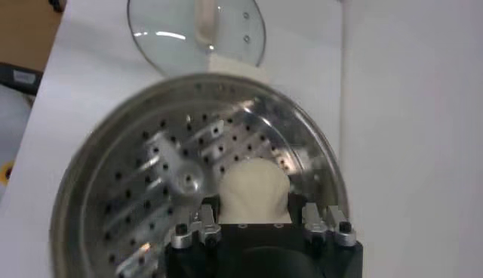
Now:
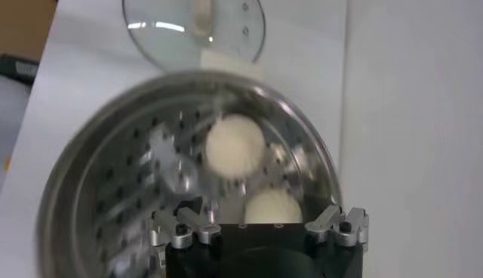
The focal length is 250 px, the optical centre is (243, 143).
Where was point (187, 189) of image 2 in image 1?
[195, 191]
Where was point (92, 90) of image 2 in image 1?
[97, 95]
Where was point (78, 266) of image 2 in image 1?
[87, 268]
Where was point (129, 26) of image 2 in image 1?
[135, 35]
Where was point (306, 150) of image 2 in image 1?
[310, 151]
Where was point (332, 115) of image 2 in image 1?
[332, 120]
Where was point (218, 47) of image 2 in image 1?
[220, 54]
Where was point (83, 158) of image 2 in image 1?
[94, 158]
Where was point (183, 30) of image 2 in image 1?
[184, 39]
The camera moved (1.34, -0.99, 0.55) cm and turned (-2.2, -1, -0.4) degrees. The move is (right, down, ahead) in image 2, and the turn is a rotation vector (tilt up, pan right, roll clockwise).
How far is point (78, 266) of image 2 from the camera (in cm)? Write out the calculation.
In image 1: (87, 268)
Lens distortion: small
Corrected for the turn = (87, 268) rotated by (2.2, 1, 0.4) degrees = (95, 254)
Parallax in x = 95 - 78 = 17 px
Pixels from centre = 95 - 243 = -148 px
Depth = (focal length · move right - pixels from centre · move ahead) / parallax = (250 · 1.34 - (-148) · 0.55) / 17 = (335 - (-81.4)) / 17 = 416.4 / 17 = 24.5 cm
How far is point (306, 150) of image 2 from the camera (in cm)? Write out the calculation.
In image 1: (310, 151)
Lens distortion: small
Corrected for the turn = (310, 151) rotated by (2.2, 1, 0.4) degrees = (315, 142)
Parallax in x = 315 - 306 = 9 px, too small to triangulate
Depth ≈ 31.5 cm
